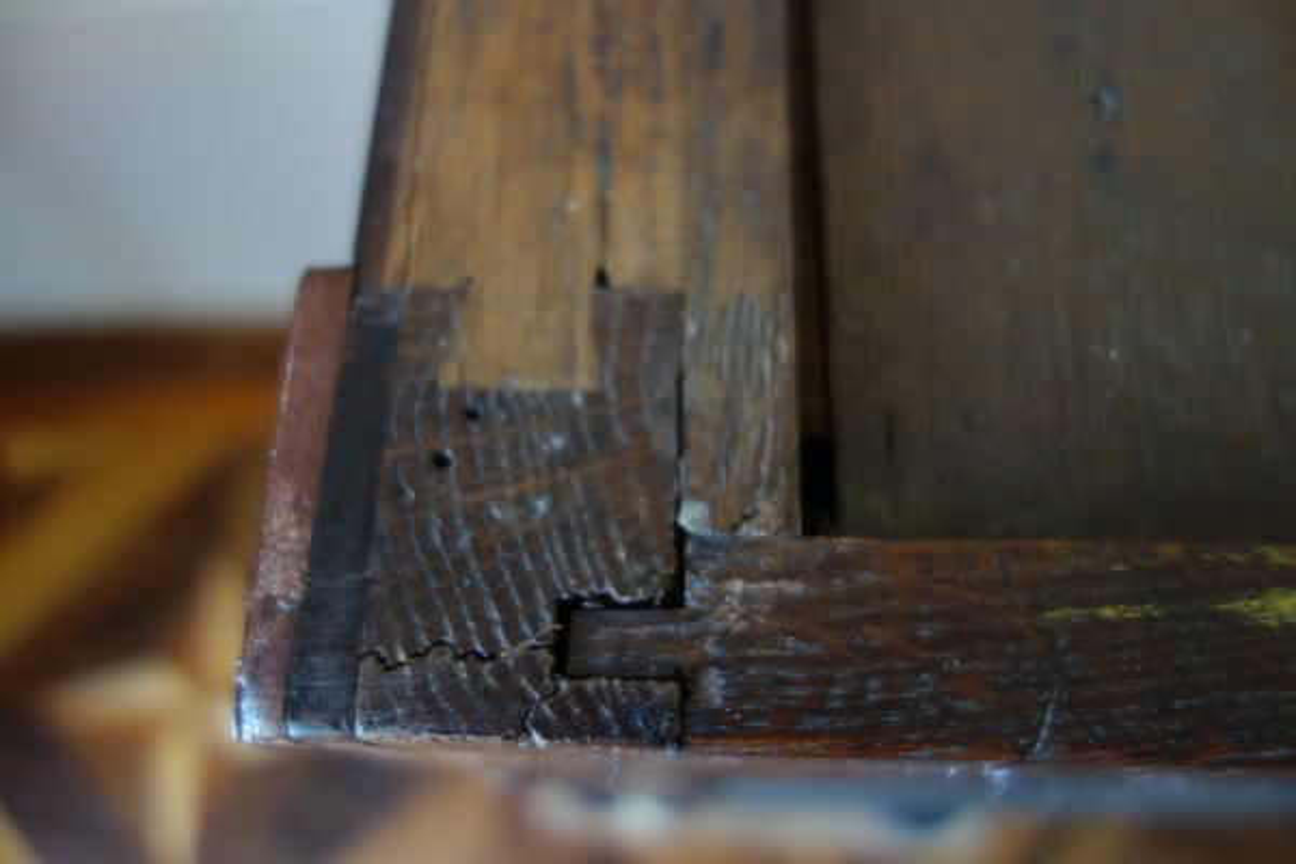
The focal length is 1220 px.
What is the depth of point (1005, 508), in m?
0.227
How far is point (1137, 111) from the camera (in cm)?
27.2
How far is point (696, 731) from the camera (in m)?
0.188
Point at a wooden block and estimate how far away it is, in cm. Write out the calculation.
Position in the image: (292, 502)
Endpoints: (253, 739), (327, 273)
Apparent size = √((327 − 253)² + (739 − 273)²) = 472 px
Physical size ≈ 8.0 cm
Distance from the camera = focal length × physical size ÷ apparent size = 1220 × 8.0 ÷ 472 = 20.7 cm
